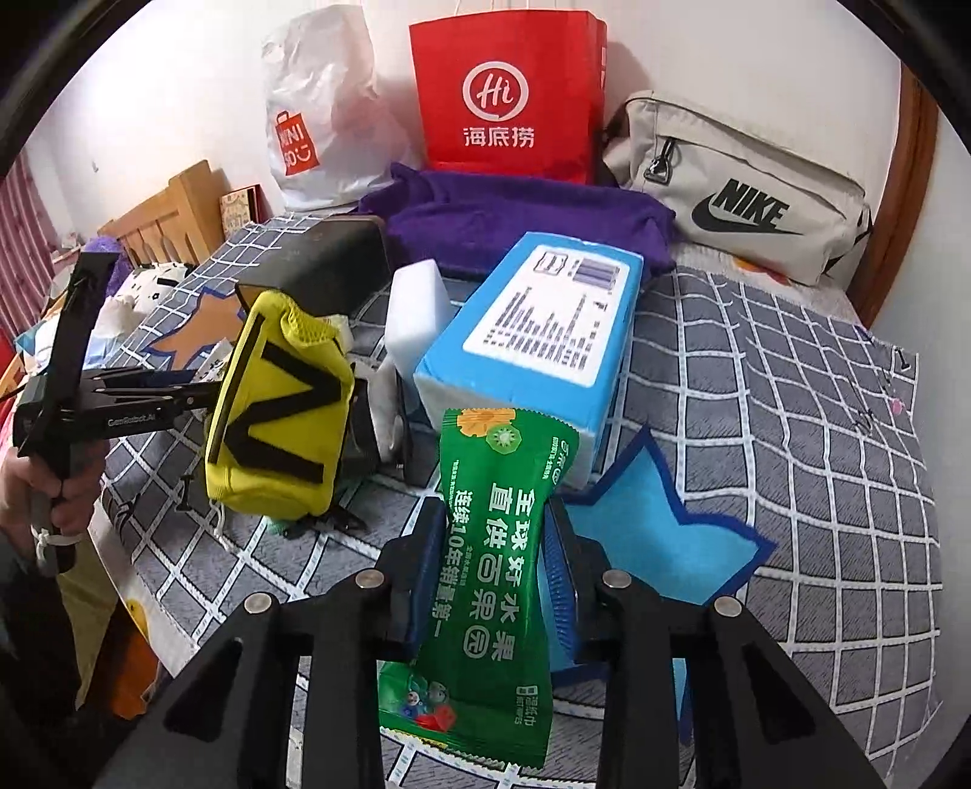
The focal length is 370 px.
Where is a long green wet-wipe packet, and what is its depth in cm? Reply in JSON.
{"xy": [477, 691], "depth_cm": 8.0}
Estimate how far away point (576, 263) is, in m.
0.217
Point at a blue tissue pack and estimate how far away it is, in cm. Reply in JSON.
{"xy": [541, 335], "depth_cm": 17.7}
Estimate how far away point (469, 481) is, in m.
0.115
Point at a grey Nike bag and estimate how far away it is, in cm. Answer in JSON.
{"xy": [743, 195], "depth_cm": 29.6}
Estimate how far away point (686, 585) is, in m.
0.145
